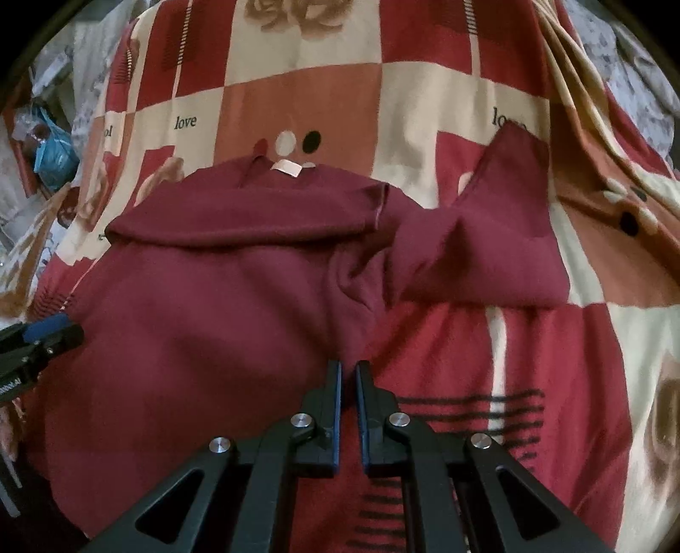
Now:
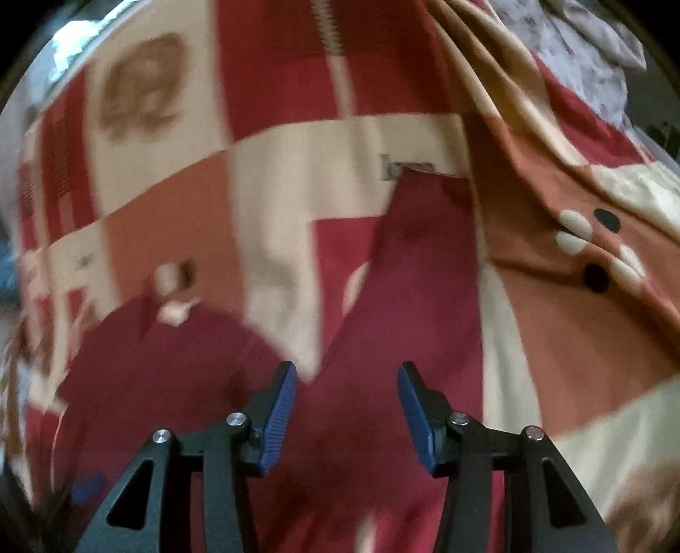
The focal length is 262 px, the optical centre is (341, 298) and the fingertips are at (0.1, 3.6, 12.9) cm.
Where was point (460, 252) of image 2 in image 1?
[537, 188]
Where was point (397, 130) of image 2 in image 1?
[506, 96]
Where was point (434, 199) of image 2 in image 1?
[525, 148]
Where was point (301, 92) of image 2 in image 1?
[446, 47]
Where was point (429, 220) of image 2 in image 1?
[519, 160]
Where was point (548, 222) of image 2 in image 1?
[598, 186]
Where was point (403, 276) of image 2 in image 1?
[501, 188]
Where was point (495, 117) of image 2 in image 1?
[572, 108]
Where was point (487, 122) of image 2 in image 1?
[566, 110]
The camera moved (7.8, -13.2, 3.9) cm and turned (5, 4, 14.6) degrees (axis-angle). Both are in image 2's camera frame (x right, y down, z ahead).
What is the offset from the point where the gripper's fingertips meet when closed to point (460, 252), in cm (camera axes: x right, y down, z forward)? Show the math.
In image 1: (537, 188)
Lens distortion: too large to triangulate
Estimated depth: about 23.3 cm
Right of the camera: about 11.6 cm
Down from the camera: about -4.5 cm
Offset = (right, down, depth) - fingertips = (11.6, -4.5, 23.3) - (0.1, 3.6, 12.9) = (11.5, -8.1, 10.4) cm
Is that point where the fingertips would close? no
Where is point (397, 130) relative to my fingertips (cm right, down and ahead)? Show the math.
In image 1: (506, 96)
Lens distortion: too large to triangulate
Estimated depth: about 21.6 cm
Right of the camera: about 5.5 cm
Down from the camera: about -16.7 cm
Offset = (right, down, depth) - fingertips = (5.5, -16.7, 21.6) - (0.1, 3.6, 12.9) = (5.4, -20.3, 8.7) cm
Is that point where the fingertips would close? no
